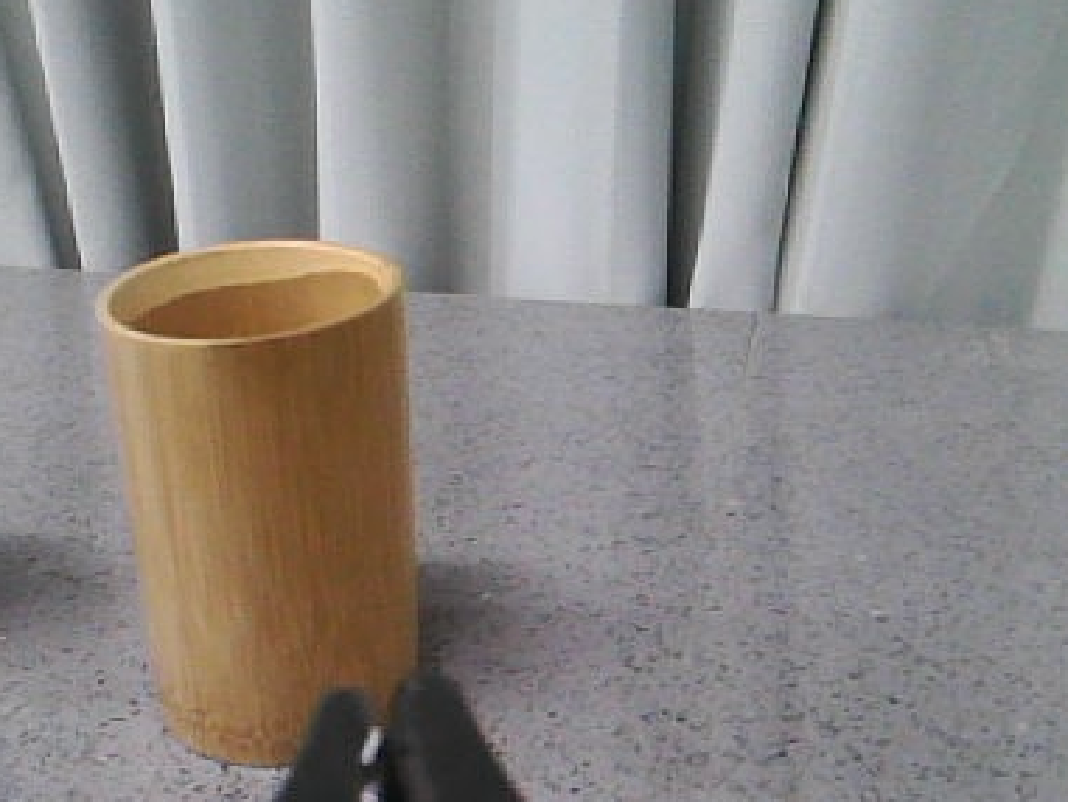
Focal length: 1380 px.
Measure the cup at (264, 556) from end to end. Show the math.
Real span ≈ 14.7 cm
Edge pixels: (247, 242), (276, 763)
Span in pixels = sqrt((276 - 247)^2 + (763 - 242)^2) = 522 px
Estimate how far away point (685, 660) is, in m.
0.422
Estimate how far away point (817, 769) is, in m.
0.374
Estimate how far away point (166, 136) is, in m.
0.764
